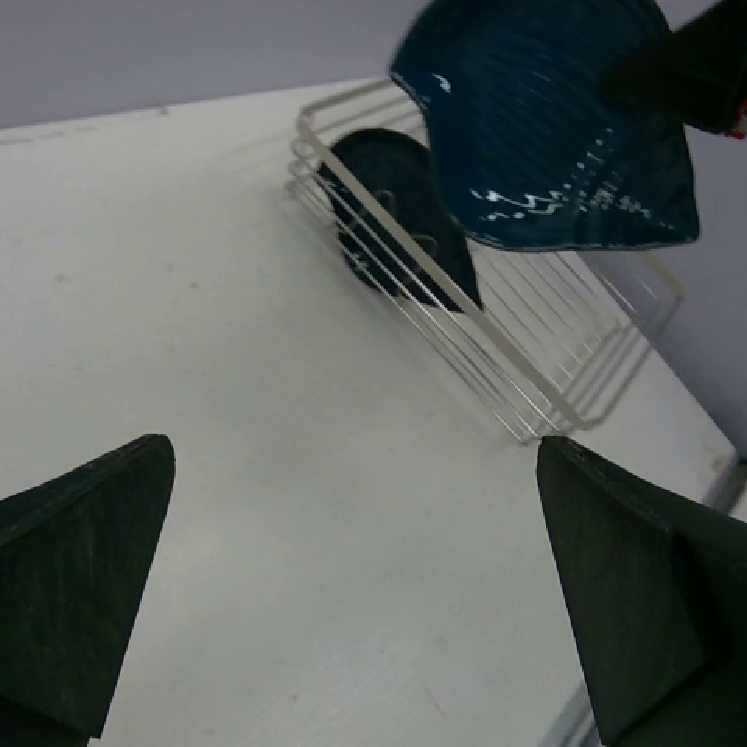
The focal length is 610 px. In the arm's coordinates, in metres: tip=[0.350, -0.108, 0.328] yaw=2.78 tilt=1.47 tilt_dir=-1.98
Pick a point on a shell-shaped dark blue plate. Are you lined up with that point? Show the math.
Shell-shaped dark blue plate: pixel (547, 167)
Spot straight below the gripper: (156, 650)
Error right in the picture ≈ 0.142 m
Error up in the picture ≈ 0.240 m
Picture right, in the arm's axes = (cos(yaw), sin(yaw)) = (cos(2.78), sin(2.78)) = (-0.935, 0.354)
Picture up, in the arm's axes = (-sin(yaw), cos(yaw)) = (-0.354, -0.935)
Move = error right × picture right + error up × picture up = 0.142 × (-0.935, 0.354) + 0.240 × (-0.354, -0.935) = (-0.218, -0.174) m
Goal = tip + move = (0.350, -0.108) + (-0.218, -0.174) = (0.132, -0.282) m
Distance to move = √((-0.218)² + (-0.174)²) = 0.279 m
Lined up (within 0.02 m)? 0.279 ≥ 0.02, so no
